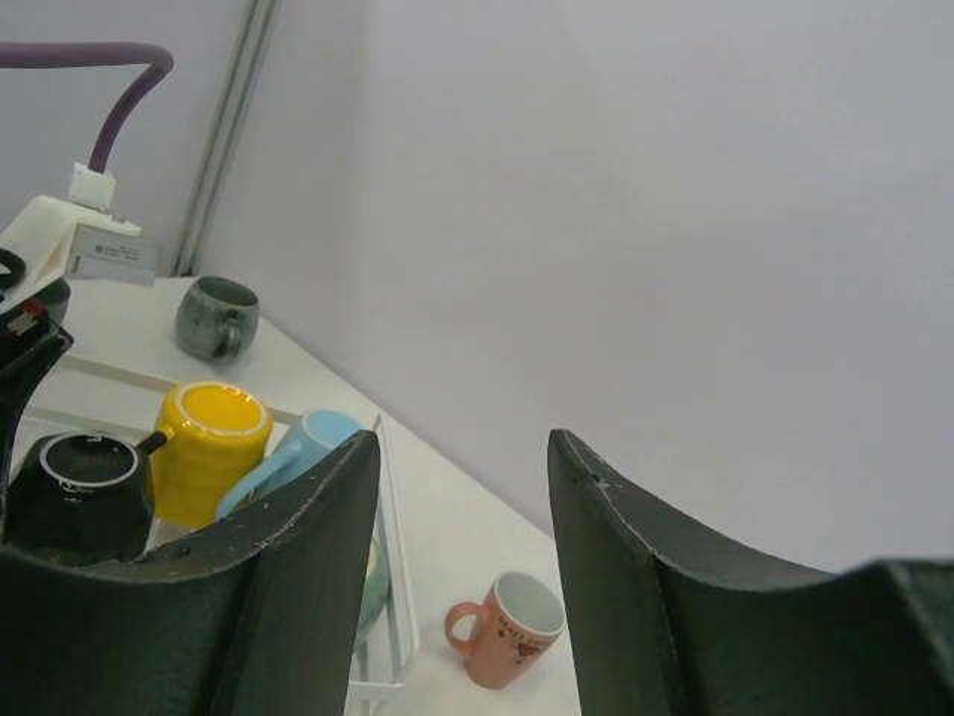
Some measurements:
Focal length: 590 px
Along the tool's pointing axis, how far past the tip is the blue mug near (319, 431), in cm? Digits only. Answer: 17.0
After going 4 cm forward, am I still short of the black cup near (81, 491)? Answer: yes
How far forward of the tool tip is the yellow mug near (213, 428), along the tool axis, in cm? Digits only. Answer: 15.8
